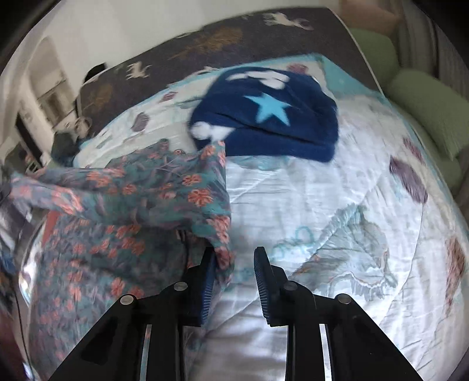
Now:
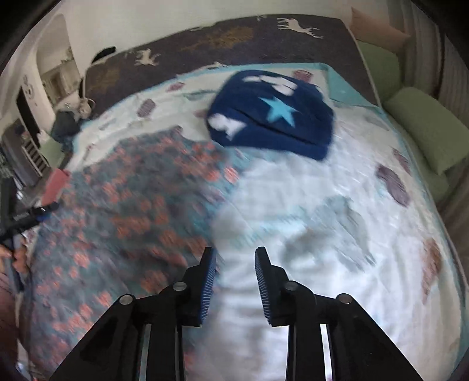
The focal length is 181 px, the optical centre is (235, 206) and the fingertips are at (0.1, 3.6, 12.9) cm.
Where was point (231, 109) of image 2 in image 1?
[214, 113]
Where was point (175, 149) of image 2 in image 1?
[161, 166]
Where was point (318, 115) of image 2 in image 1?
[317, 107]
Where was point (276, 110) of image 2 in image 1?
[266, 108]
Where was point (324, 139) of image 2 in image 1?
[327, 136]
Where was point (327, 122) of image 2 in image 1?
[329, 115]
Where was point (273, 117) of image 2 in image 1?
[263, 117]
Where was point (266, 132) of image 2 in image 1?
[258, 135]
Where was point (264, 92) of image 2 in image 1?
[250, 89]
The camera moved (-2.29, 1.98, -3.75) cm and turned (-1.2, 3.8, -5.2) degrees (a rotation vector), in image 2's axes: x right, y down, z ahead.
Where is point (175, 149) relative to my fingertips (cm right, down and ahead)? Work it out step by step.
Match in image 1: (161, 166)
Lens distortion: small
With the camera's turn undone = (161, 166) rotated by (1.2, -3.8, 5.2) degrees = (150, 153)
Shift in x = 150 - 175 = -25 px
Pixels from centre = 150 - 235 = -85 px
Depth = (focal length * move right - pixels from centre * move ahead) / shift = (181 * (-2.29) - (-85) * (-3.75)) / (-25) = (-414.49 - 318.75) / (-25) = -733.24 / (-25) = 29.3 cm
Right of the camera ≈ -10.6 cm
Down from the camera ≈ -9.9 cm
Offset = (right, down, depth) - fingertips = (-10.6, -9.9, 29.3) - (0.1, 3.6, 12.9) = (-10.7, -13.5, 16.4) cm
Is that point where the fingertips would close? no
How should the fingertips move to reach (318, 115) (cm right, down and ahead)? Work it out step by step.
Match in image 1: (317, 107)
Lens distortion: too large to triangulate
Depth by eye ≈ 22.4 cm
Right of the camera ≈ 12.3 cm
Down from the camera ≈ -13.6 cm
Offset = (right, down, depth) - fingertips = (12.3, -13.6, 22.4) - (0.1, 3.6, 12.9) = (12.2, -17.2, 9.5) cm
Is that point where the fingertips would close? no
